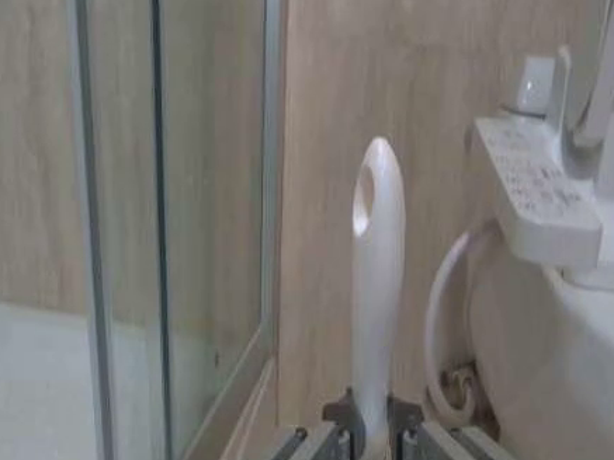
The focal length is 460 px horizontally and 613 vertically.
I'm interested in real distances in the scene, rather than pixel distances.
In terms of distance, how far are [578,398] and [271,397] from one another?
2.073 feet

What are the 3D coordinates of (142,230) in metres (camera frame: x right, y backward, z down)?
(-0.152, -0.446, 0.001)

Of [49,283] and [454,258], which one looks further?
[49,283]

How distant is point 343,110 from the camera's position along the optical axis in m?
0.847

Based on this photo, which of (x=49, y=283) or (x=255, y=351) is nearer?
(x=255, y=351)

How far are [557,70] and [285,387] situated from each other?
26.38 inches

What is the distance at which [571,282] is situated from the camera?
0.422m

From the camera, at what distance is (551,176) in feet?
1.301

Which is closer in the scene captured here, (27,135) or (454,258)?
(454,258)

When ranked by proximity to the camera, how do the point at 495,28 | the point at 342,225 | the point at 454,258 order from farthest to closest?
the point at 342,225
the point at 495,28
the point at 454,258

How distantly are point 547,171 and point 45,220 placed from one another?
96.0 centimetres

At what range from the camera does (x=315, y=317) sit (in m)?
0.916

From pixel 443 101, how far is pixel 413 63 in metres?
0.072

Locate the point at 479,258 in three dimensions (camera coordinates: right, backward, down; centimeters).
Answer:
(24.1, -61.5, 3.0)

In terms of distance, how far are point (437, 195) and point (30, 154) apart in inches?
31.82

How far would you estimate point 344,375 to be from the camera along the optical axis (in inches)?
36.09

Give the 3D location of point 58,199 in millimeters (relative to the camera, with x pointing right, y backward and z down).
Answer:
(-501, -989, -44)

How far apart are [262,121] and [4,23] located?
1.731 feet

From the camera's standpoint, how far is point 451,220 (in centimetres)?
83.2

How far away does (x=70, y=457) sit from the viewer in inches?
28.55

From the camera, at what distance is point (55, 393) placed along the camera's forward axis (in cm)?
86.4

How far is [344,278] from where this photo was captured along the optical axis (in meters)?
0.883

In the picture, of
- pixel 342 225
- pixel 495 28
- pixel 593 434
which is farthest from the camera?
pixel 342 225
